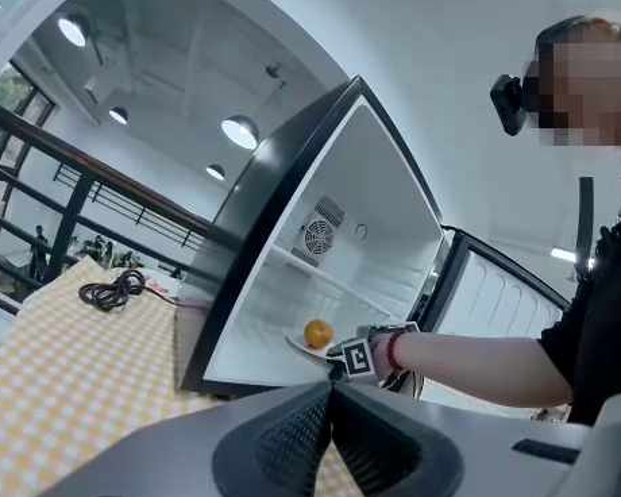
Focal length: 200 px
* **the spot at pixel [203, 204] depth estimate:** 4.2 metres
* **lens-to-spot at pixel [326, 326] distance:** 0.4 metres
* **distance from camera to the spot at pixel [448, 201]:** 2.1 metres
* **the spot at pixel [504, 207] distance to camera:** 2.4 metres
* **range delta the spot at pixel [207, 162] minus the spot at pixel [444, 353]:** 3.6 metres
